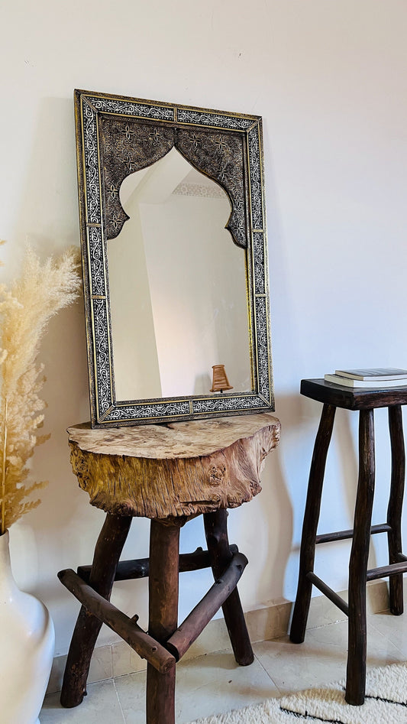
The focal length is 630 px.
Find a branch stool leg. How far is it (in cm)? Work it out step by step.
Position in the image: (361, 561)
Opposite edges: (354, 703), (368, 410)
Apparent span = √((368 − 354)² + (703 − 410)²) = 293 px
Physical span ≈ 65.0 cm
Depth = focal length × physical span ÷ apparent span = 630 × 65.0 ÷ 293 = 139.8 cm
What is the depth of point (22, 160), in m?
1.342
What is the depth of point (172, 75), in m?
1.452
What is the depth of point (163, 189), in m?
1.399
